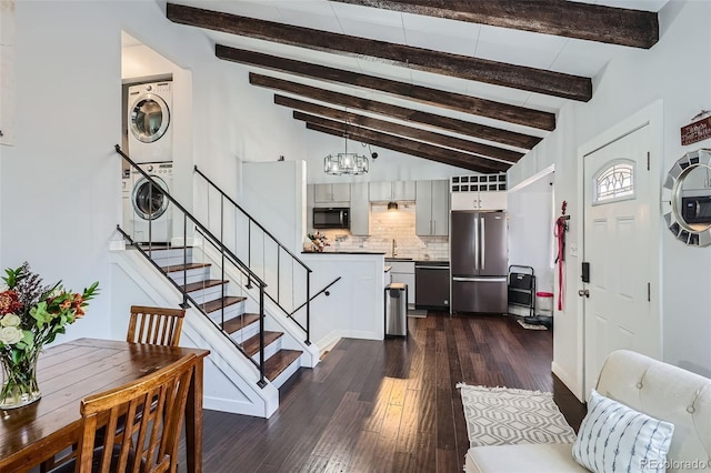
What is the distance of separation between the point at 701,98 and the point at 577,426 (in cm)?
228

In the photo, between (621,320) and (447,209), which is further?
(447,209)

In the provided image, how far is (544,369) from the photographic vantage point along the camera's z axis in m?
3.76

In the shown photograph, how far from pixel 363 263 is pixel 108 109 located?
324 cm

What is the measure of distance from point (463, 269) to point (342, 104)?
11.6 feet

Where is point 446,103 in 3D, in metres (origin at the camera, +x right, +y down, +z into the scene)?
(0.96, -1.40, 3.70)

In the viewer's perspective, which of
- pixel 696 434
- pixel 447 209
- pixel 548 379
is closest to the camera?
pixel 696 434

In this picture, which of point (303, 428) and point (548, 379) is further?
point (548, 379)

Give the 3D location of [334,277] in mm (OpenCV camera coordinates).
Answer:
(-289, 570, 4926)

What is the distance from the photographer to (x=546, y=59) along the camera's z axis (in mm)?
2609

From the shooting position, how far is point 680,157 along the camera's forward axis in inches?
72.6

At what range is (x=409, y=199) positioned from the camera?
6.91 metres

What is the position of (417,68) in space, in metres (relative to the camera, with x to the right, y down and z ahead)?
(0.53, -1.45, 3.03)

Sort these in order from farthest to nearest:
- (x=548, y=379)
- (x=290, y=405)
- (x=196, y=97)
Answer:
(x=196, y=97) → (x=548, y=379) → (x=290, y=405)

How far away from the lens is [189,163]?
4137 millimetres

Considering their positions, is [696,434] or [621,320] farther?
[621,320]

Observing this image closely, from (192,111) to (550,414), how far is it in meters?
4.70

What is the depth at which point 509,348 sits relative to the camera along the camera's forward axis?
447 cm

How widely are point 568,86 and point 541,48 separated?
0.50 metres

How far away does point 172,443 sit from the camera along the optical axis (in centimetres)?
152

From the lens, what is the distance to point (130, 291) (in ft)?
9.72

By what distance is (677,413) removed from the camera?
132 cm

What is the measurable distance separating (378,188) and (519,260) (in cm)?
300
